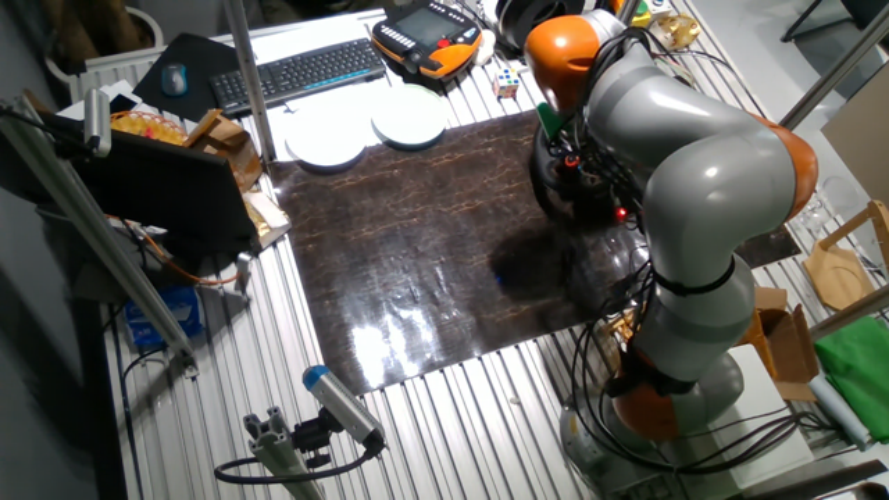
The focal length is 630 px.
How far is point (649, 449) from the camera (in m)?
0.994
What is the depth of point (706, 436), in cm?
98.1
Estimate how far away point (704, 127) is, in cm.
82.6
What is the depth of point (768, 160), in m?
0.731
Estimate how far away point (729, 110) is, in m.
0.824
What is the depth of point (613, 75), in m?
0.906
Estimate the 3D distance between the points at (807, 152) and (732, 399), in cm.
41.5
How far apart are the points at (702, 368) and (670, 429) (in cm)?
12.1
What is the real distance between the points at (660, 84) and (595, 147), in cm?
38.0
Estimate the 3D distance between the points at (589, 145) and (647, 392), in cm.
51.0
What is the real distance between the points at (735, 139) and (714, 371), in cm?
39.8
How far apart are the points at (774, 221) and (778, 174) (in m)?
0.059
